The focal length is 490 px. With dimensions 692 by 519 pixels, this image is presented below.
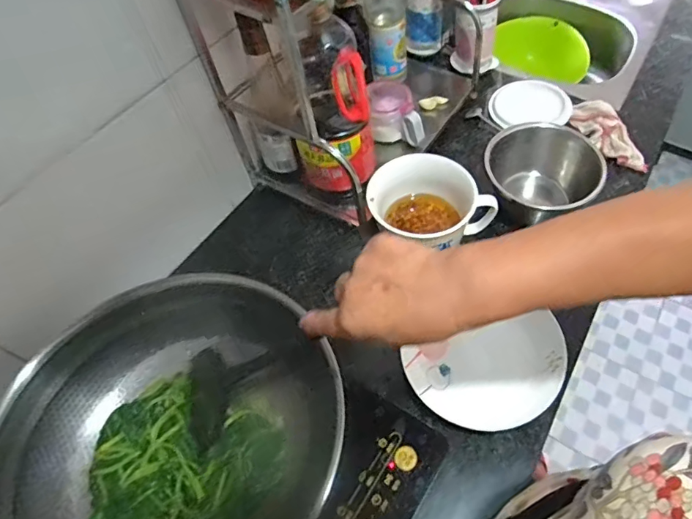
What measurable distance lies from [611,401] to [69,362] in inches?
52.15

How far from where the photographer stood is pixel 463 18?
2.672 feet

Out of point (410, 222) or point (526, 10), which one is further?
point (526, 10)

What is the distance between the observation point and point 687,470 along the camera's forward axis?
244 millimetres

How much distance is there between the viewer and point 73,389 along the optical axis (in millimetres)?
551

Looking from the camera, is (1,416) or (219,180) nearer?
(1,416)

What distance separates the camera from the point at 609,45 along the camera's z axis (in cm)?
99.1

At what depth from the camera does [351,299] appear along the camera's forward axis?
0.361 meters

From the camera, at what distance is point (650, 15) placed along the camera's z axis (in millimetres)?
983

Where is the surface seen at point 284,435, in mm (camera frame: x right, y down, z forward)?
(-61, 185, 535)

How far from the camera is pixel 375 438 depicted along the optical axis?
533 millimetres

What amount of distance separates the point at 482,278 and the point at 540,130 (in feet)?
1.533

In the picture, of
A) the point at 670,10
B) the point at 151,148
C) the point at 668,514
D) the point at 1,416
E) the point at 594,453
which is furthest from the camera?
the point at 594,453

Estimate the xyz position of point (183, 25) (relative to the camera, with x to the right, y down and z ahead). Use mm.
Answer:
(-187, -276, 599)

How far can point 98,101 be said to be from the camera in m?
0.583

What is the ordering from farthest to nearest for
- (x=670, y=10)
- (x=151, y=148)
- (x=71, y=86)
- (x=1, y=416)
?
1. (x=670, y=10)
2. (x=151, y=148)
3. (x=71, y=86)
4. (x=1, y=416)

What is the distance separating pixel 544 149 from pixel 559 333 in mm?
291

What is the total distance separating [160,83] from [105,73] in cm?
5.9

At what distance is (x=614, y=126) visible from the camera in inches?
30.50

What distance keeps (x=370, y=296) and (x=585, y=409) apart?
121.2 centimetres

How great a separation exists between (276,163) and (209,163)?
10.4 cm

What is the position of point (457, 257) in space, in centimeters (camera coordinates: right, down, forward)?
(7.7, -0.2, 32.6)

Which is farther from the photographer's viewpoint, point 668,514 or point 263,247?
point 263,247
